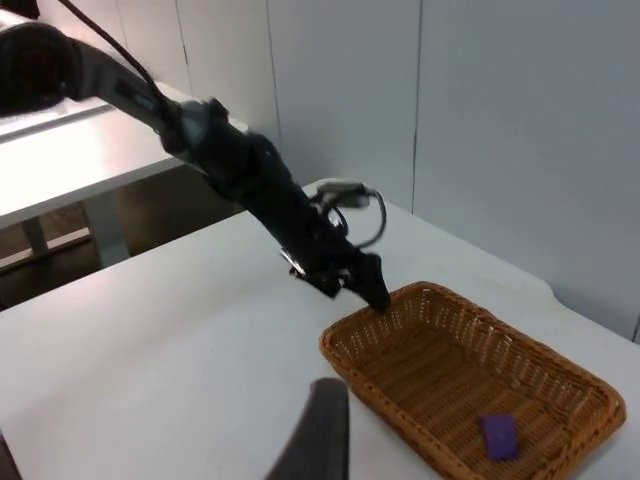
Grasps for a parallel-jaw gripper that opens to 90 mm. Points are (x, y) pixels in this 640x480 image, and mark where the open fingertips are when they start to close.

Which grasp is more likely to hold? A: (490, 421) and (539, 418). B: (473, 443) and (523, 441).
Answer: B

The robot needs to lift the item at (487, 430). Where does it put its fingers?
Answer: [[473, 442], [522, 438]]

